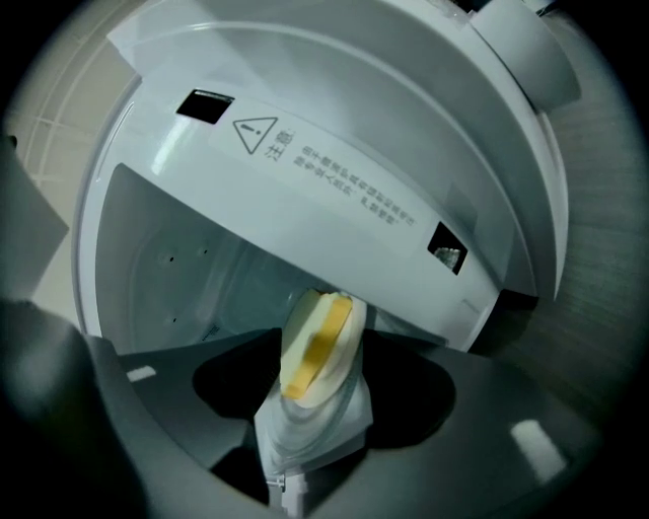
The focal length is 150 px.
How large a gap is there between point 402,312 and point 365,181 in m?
0.046

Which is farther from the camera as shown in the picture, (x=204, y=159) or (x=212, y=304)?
(x=212, y=304)

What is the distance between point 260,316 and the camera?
31.3 cm

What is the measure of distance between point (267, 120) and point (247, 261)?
0.290 m

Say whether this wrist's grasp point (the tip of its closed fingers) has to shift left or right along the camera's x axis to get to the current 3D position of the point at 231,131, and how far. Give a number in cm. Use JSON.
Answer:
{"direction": "left", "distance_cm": 1.9}

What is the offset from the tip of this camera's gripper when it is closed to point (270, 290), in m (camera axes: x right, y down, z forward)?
(-0.098, 0.016, 0.201)

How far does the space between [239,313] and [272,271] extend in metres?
0.126

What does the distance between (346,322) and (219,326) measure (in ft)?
1.124

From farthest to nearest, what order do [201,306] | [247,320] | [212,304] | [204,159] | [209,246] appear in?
[247,320]
[212,304]
[201,306]
[209,246]
[204,159]

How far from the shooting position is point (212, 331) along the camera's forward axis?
278 mm

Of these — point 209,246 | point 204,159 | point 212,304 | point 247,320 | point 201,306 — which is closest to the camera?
point 204,159

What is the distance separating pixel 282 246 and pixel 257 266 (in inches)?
11.03

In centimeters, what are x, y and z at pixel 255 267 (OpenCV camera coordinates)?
(-13.2, 1.9, 29.5)

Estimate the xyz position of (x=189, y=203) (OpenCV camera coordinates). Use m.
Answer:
(-0.039, -0.016, 0.036)

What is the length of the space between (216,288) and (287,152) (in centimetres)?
30.7

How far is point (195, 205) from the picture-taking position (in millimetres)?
36

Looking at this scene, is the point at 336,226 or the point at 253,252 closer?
the point at 336,226

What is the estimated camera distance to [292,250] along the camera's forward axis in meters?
0.043

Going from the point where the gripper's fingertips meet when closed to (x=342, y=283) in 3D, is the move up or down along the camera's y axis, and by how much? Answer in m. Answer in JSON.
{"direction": "up", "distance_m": 0.045}

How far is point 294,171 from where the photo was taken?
39 mm

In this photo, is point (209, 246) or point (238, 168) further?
point (209, 246)

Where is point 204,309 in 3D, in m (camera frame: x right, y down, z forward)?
(-0.222, 0.100, 0.243)

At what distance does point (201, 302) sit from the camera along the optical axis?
0.745ft

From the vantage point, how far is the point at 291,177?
39mm

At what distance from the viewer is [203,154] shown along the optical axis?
1.34 inches

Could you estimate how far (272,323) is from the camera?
0.316 meters

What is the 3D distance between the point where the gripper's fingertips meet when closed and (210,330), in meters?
0.310
